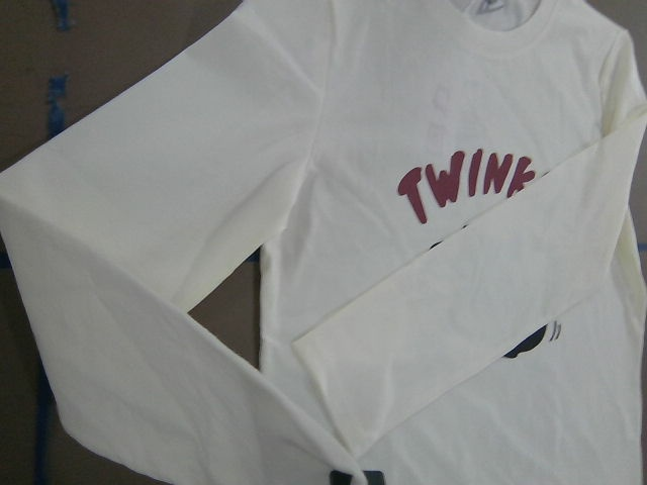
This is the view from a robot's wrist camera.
hey which is further back, point (379, 264) or point (187, 61)
Reply in plain English.
Point (379, 264) is further.
hey which is further back, point (399, 383) or point (2, 266)
Reply in plain English.
Point (399, 383) is further.
hey which is further back, point (455, 250) or point (120, 182)
Reply in plain English.
Point (455, 250) is further.
distance from camera to point (122, 94)? Reply in plain English.
It's about 29.3 centimetres away.
Point (455, 250) from point (120, 182), distance? Reply in plain English.
Straight line: 27.0 centimetres.
